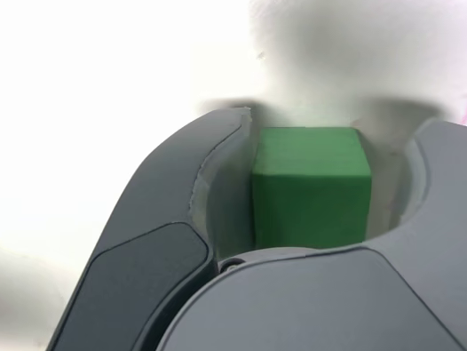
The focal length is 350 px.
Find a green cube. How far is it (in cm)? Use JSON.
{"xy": [310, 187], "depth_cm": 11.7}
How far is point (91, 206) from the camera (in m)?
0.189
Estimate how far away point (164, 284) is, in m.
0.063
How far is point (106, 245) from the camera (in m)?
0.072
